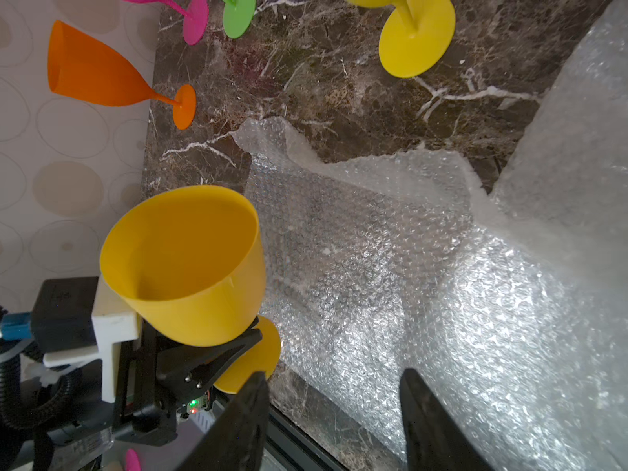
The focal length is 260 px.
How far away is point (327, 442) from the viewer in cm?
31.9

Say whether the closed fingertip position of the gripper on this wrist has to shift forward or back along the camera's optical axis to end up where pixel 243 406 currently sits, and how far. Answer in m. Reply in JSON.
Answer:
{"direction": "back", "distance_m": 0.018}

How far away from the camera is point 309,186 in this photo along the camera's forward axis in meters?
0.332

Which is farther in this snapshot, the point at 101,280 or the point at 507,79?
the point at 507,79

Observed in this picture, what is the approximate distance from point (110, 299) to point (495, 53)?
33.2 centimetres

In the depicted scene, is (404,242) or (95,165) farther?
(95,165)

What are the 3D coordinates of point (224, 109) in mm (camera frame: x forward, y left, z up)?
(432, 141, 187)

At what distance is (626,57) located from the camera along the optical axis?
0.491 feet

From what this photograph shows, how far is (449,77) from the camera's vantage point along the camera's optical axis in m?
0.238

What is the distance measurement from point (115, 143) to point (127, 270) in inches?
22.55

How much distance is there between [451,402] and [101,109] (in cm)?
75.5

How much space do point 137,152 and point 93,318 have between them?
597 millimetres

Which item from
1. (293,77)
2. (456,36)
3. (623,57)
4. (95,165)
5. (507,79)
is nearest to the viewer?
(623,57)

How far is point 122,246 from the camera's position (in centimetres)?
17.0

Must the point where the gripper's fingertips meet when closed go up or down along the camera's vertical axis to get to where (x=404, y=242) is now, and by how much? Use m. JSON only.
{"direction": "up", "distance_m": 0.043}

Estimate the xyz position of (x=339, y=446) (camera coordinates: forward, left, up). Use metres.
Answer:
(0.309, -0.031, -0.231)

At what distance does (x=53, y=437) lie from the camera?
0.679 feet

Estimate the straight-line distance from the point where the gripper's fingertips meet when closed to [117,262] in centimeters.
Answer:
14.4

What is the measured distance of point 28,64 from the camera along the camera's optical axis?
0.489 metres

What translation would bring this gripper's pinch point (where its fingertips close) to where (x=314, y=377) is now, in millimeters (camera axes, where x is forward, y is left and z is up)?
(234, 6, -114)

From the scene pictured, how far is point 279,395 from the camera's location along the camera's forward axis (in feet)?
1.196

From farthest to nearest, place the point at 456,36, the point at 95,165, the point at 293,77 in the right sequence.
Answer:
the point at 95,165
the point at 293,77
the point at 456,36

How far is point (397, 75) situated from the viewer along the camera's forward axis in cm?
26.6

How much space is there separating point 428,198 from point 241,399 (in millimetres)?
228

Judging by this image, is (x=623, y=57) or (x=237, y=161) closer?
(x=623, y=57)

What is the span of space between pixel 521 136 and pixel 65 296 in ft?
1.097

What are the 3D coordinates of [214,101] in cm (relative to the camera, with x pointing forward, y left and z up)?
(44.8, 16.3, 20.7)
